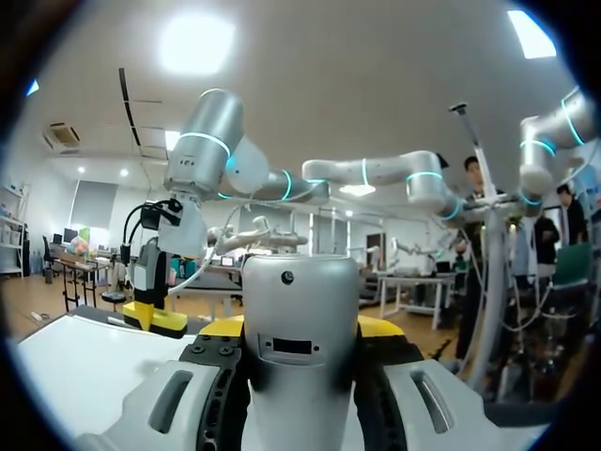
foreground pick, the spot at pixel (170,351) vs the spot at pixel (136,194)	The spot at pixel (170,351).
dist the spot at pixel (315,120) to the spot at pixel (170,351)	2.6 m.
the spot at pixel (315,120) depth (from camera)	2.2 m.
nearest pick (the spot at pixel (287,212), the spot at pixel (159,232))	The spot at pixel (159,232).
sensor-to-spot at pixel (321,83) distance	1.6 m.
